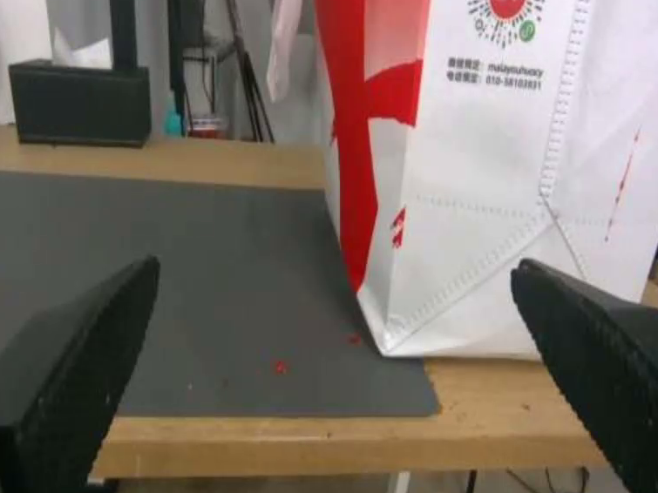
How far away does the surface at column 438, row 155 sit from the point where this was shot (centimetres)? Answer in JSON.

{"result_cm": 28.4}

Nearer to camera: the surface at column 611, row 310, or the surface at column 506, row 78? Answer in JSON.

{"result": "surface at column 611, row 310"}

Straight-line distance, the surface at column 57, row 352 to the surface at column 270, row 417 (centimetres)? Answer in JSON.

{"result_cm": 20.0}

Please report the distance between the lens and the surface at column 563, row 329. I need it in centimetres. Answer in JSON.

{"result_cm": 10.3}

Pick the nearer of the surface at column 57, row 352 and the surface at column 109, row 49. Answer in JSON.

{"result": "surface at column 57, row 352"}

